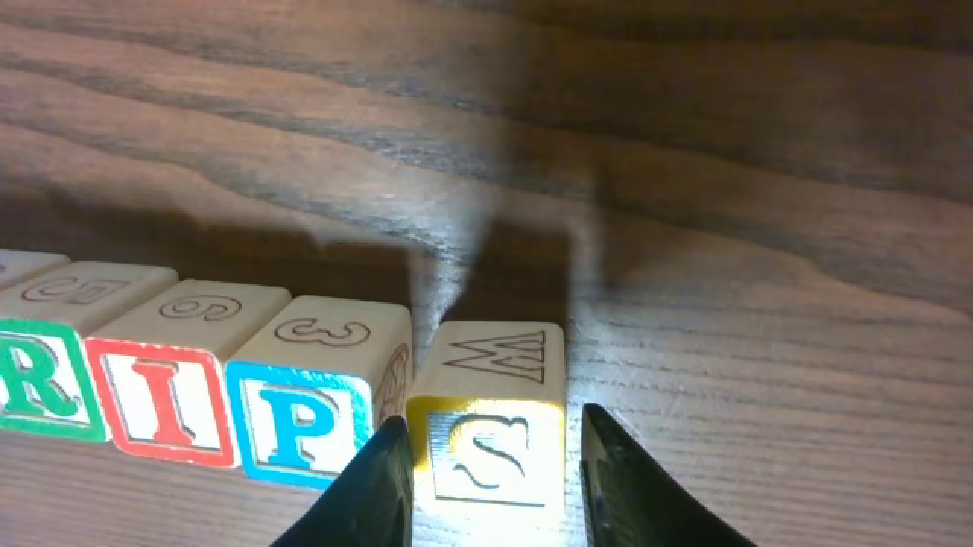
how much distance between gripper fingers and the pale wooden cube @ x=160, y=350
A. 66mm
B. 266mm
C. 132mm
D. 535mm
A. 66mm
